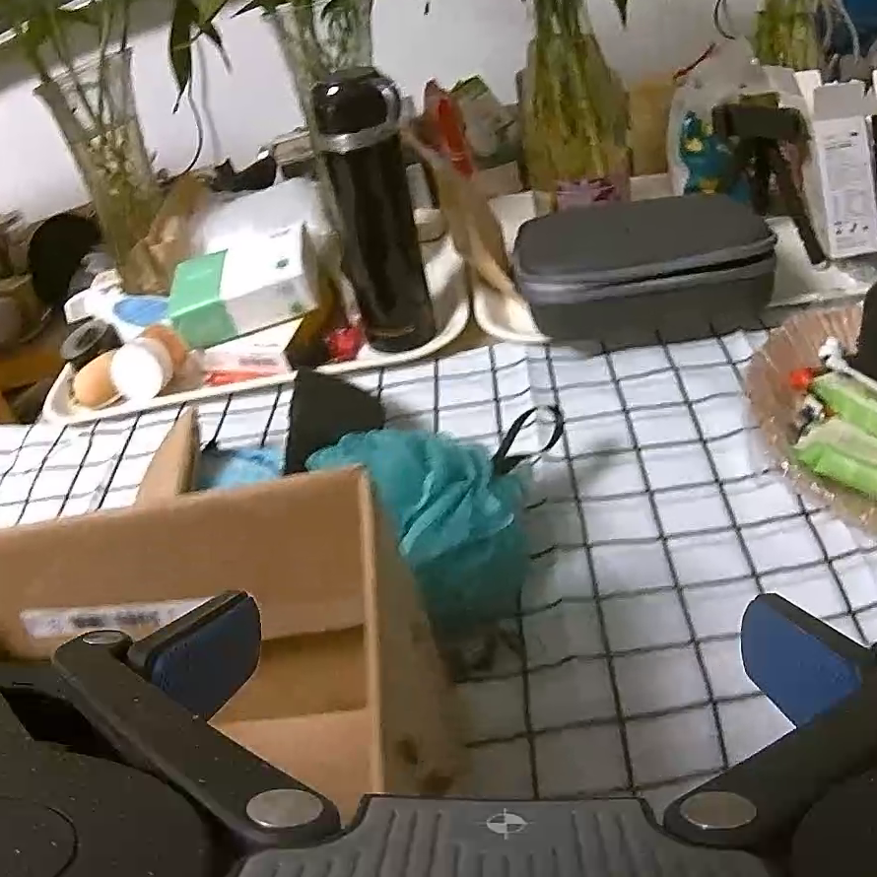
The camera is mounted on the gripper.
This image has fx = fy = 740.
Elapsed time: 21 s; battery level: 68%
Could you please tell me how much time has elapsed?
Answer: 21 seconds
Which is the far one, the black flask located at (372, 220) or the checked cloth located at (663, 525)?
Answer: Looks like the black flask.
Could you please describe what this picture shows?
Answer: A gripper is held over a cluttered table covered with a checked cloth, where an open box, a mesh bath pouf, a flask, a zipped case and plants in glass vases can be seen.
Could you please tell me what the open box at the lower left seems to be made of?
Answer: It seems to be made of brown cardboard.
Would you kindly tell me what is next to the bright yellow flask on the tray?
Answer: The flask on the tray is actually black, not yellow, and a green and white box is to its left.
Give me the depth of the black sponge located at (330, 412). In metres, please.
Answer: It's 0.514 meters away.
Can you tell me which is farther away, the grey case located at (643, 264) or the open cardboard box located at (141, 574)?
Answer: The grey case, I'd say.
